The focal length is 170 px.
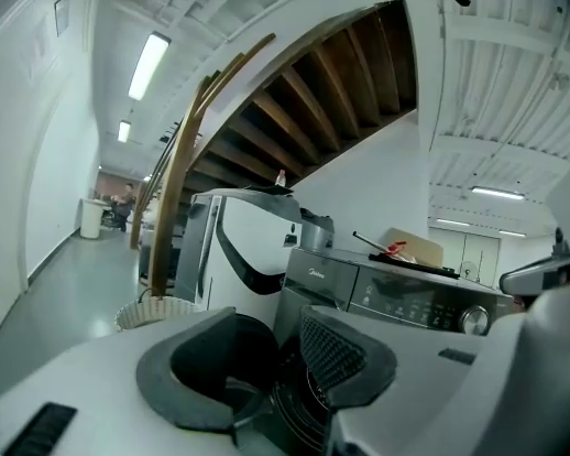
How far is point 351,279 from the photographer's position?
0.373 m

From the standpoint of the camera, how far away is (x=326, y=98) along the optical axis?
3.986 feet

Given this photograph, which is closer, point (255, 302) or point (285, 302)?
point (285, 302)

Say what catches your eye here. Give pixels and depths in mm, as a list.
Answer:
- washing machine (392, 296): 319 mm

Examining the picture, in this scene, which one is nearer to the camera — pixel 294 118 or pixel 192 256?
pixel 192 256

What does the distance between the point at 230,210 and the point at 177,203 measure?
888mm

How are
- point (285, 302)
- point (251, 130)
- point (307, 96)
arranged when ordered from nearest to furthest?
point (285, 302) < point (307, 96) < point (251, 130)

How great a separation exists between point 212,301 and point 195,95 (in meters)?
1.899

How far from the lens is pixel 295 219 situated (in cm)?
93.7

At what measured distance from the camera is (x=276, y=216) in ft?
2.612

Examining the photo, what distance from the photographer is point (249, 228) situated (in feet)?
2.470

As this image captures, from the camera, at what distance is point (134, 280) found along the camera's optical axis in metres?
1.396

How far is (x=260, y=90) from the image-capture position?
0.947 m

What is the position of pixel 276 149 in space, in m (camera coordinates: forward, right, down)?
(1.589, -0.076, -0.801)

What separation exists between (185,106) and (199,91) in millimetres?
1109

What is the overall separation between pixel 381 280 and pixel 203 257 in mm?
786

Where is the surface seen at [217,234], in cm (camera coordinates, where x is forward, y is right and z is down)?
(78.3, -33.6, 3.1)

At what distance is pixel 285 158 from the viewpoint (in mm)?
1729
